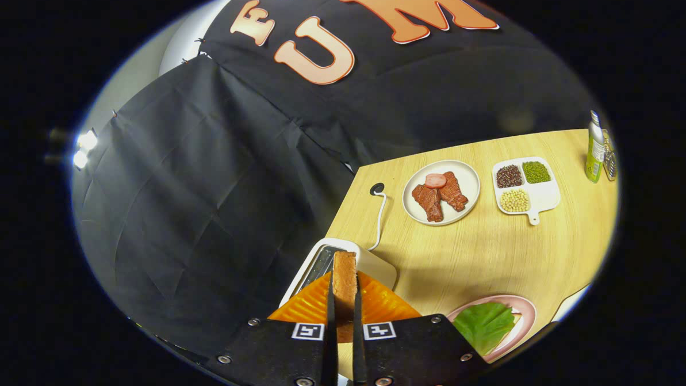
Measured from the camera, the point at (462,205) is 358 millimeters away.
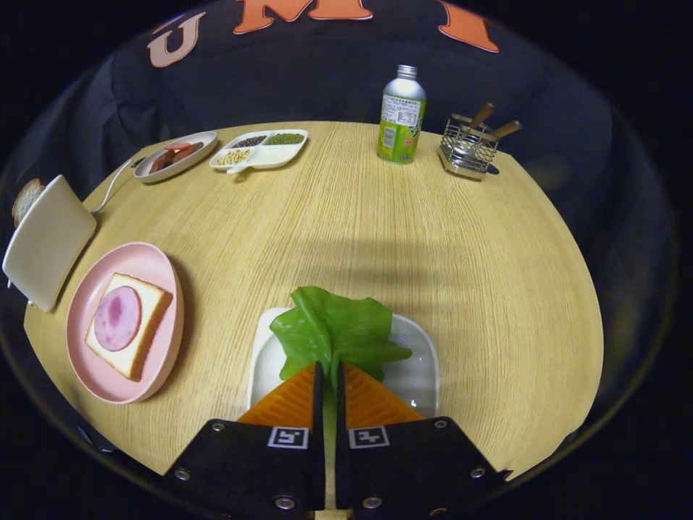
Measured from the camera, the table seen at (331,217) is 263 millimeters away.
